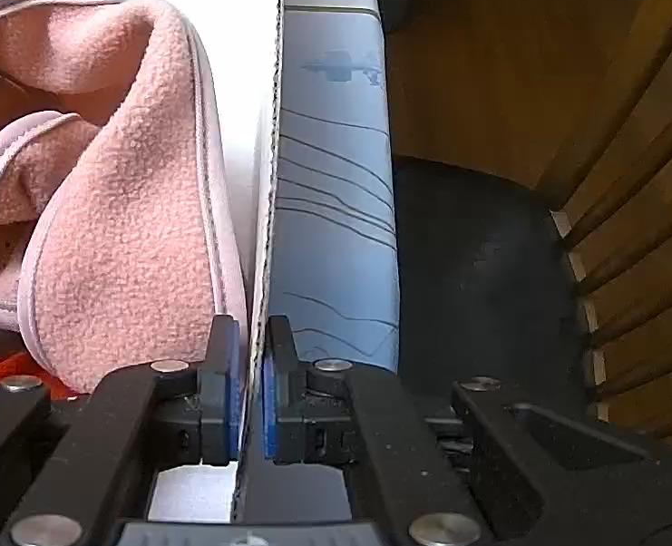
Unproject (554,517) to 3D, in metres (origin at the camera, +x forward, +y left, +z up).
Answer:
(0.062, -0.022, -0.025)

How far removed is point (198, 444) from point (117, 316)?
79 mm

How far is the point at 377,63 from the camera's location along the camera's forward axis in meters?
0.302

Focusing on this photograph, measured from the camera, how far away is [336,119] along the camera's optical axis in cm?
28.4

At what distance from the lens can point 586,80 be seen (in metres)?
1.358

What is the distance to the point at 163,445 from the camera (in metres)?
0.090

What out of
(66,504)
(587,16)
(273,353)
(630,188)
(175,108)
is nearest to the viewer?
(66,504)

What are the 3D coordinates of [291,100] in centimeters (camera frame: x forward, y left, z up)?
(28.6, 1.9, 7.4)

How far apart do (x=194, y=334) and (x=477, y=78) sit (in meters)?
1.267

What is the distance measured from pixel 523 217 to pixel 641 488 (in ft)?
2.139

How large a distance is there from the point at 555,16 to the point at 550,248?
0.984 m

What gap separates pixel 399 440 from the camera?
7.9 cm

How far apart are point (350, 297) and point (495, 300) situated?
0.427 m

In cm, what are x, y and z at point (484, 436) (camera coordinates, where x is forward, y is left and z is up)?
(8.3, -1.9, -2.1)

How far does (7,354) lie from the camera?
0.196 m

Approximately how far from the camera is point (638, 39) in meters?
0.497

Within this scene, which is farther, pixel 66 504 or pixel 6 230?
pixel 6 230

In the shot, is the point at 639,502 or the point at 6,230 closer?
the point at 639,502

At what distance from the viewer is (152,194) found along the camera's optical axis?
167 mm

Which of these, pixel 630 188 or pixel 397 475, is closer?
pixel 397 475

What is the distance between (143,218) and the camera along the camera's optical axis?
0.165 metres

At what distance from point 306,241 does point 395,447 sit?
0.184 metres

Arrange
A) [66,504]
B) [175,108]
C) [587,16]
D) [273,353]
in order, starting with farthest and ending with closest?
[587,16], [175,108], [273,353], [66,504]
